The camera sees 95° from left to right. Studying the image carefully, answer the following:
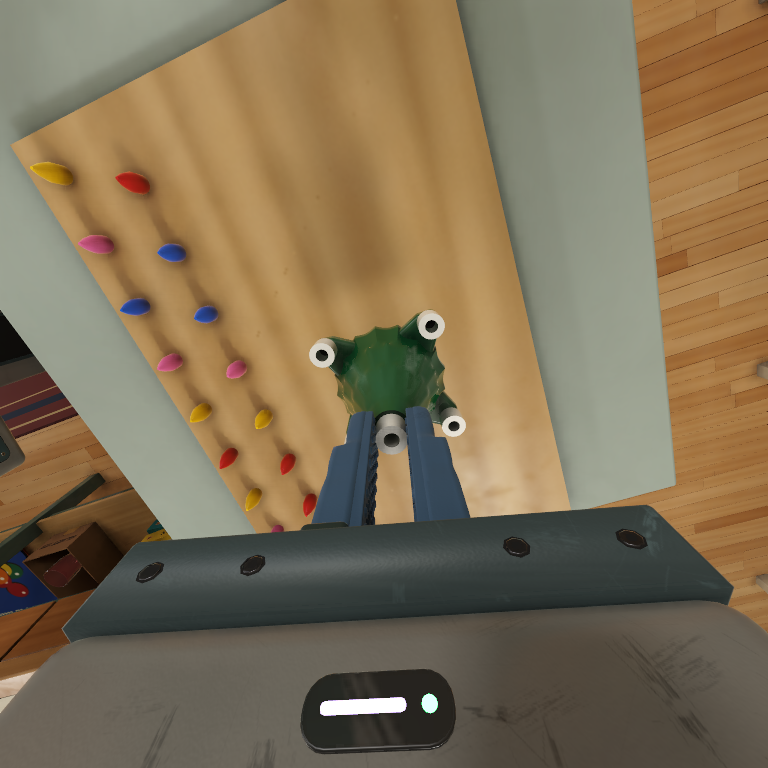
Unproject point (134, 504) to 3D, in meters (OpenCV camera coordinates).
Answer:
(-0.805, 0.389, 1.121)

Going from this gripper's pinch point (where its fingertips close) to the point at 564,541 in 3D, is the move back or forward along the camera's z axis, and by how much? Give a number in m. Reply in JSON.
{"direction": "back", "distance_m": 0.098}

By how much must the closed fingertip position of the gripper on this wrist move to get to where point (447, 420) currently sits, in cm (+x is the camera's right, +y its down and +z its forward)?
(3.5, 0.2, 4.9)

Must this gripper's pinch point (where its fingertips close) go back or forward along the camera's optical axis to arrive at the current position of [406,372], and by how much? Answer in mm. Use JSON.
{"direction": "forward", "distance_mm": 21}

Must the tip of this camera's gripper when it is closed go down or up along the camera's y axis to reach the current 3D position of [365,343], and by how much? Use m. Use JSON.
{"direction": "up", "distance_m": 0.045}

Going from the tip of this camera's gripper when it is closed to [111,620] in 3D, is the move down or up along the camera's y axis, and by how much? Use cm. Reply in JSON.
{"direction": "down", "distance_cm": 2.0}

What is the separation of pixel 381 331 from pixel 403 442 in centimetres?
8.0

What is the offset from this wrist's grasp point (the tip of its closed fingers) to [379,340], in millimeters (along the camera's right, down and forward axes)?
(-6, -46, 39)

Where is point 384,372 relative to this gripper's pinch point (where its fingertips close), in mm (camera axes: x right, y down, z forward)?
(-3, -27, 19)

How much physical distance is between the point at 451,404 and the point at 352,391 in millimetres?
67

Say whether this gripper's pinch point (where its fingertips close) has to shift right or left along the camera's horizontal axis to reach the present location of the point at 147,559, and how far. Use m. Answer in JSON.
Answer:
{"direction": "left", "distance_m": 0.052}

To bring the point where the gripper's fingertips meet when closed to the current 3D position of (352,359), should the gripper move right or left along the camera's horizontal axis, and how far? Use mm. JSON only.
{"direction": "left", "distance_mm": 22}

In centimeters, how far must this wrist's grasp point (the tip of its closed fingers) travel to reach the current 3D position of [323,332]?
15.7

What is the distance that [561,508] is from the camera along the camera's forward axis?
35.6cm

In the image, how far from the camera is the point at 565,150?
0.857 ft

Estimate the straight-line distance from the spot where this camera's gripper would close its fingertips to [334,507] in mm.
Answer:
68

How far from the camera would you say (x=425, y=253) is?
271mm

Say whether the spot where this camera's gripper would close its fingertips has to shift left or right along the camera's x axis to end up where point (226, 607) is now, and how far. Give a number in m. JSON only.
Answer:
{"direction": "left", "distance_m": 0.030}

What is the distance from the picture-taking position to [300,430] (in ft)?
1.076

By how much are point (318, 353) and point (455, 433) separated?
9.6 cm
